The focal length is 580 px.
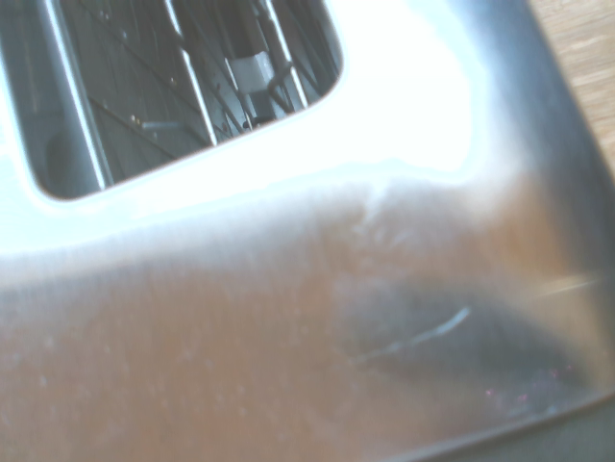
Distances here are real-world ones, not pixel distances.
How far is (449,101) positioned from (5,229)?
0.161 feet

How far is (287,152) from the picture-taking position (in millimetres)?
61

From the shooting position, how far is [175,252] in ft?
0.201

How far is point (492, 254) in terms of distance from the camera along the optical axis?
58mm

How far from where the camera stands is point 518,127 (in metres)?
0.060

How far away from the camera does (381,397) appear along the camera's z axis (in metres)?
0.057

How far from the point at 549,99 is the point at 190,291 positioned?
0.138 ft

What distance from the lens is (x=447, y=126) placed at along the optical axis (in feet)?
0.197

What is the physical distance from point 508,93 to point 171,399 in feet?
0.153

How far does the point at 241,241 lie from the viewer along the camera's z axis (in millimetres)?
61

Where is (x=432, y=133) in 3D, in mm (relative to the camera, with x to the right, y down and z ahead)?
(13, -10, 60)

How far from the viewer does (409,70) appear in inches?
2.40

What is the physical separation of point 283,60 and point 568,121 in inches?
7.66

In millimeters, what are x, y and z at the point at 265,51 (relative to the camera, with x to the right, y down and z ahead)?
(-18, -73, 245)

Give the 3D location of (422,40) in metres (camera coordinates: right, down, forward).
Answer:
(0.012, -0.019, 0.061)

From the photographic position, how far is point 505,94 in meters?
0.061

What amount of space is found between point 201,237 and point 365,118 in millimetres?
21

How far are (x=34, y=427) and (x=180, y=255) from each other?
0.023 metres
